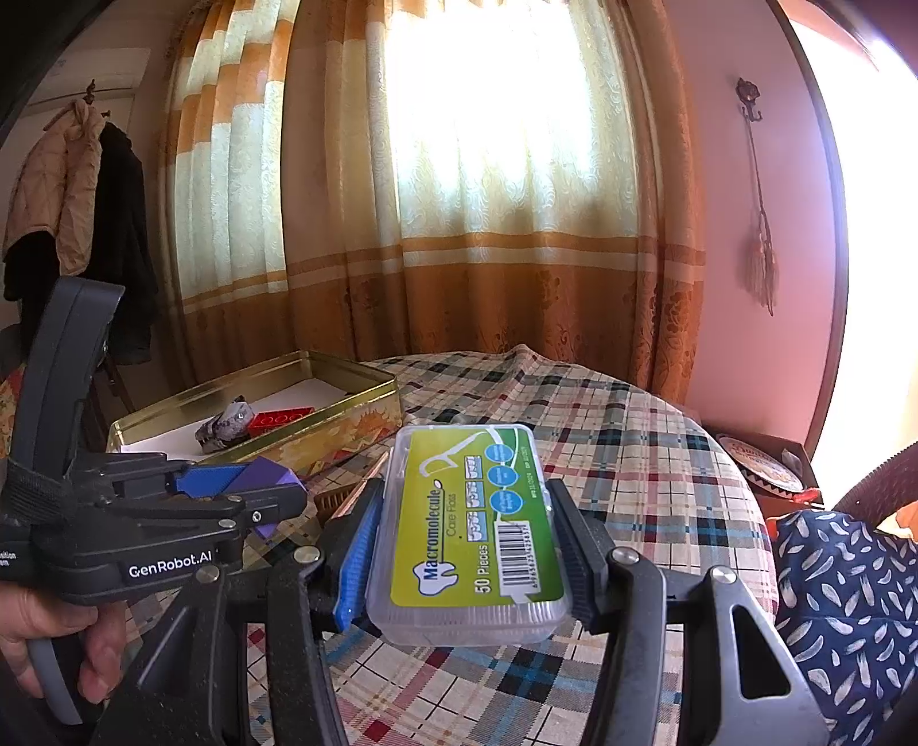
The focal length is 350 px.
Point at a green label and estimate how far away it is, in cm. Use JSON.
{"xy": [473, 542], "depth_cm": 8.7}
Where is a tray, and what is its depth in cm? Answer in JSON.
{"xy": [365, 415], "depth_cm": 29.6}
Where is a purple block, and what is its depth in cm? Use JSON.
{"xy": [263, 472], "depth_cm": 16.7}
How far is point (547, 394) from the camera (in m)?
0.372
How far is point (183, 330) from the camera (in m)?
1.186
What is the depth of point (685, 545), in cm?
15.8
